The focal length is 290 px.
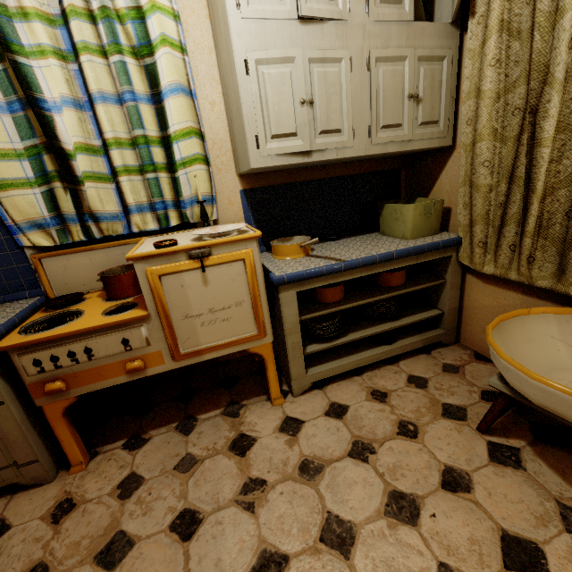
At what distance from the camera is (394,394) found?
5.64 ft

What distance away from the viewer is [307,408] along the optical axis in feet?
5.57

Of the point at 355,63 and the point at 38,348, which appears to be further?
the point at 355,63

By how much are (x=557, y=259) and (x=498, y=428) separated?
34.0 inches

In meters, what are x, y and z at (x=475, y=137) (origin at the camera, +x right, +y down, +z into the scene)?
(1.04, -0.82, 1.57)

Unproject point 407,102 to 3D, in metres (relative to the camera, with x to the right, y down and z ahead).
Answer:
(0.68, -1.03, 1.61)

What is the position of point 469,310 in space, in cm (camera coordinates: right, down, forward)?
(127, 17, 198)

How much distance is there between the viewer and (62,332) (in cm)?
126

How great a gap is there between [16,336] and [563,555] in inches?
89.1

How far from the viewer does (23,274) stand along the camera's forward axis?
5.50ft

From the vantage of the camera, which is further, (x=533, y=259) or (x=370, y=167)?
(x=370, y=167)

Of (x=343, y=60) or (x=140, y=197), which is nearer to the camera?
(x=343, y=60)

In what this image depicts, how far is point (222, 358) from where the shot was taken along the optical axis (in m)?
2.27

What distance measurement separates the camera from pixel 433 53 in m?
1.58

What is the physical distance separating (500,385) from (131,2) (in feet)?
8.25

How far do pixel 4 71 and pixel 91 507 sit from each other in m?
2.13

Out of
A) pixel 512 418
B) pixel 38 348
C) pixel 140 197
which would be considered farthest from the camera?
pixel 140 197

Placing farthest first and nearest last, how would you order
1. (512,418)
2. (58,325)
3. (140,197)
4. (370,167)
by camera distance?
(370,167) > (140,197) > (512,418) > (58,325)

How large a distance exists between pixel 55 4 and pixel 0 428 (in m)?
2.03

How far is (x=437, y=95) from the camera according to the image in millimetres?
1650

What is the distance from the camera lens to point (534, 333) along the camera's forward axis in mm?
1340

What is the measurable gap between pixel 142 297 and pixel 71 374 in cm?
48

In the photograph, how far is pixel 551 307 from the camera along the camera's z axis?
53.0 inches
